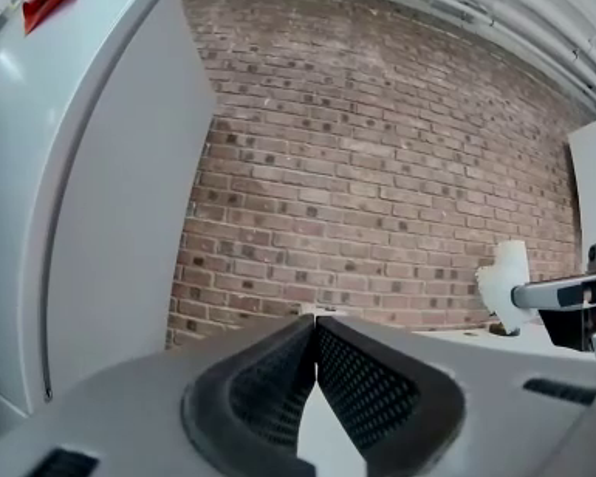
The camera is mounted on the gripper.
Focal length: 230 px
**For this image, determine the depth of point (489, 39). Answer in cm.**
approx. 95.2 cm

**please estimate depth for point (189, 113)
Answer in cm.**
approx. 59.0 cm

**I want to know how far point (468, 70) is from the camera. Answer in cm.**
approx. 91.6 cm

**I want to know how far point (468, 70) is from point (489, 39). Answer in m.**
approx. 0.543 m

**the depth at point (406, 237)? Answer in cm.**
approx. 84.9 cm

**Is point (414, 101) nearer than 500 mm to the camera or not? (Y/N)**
N

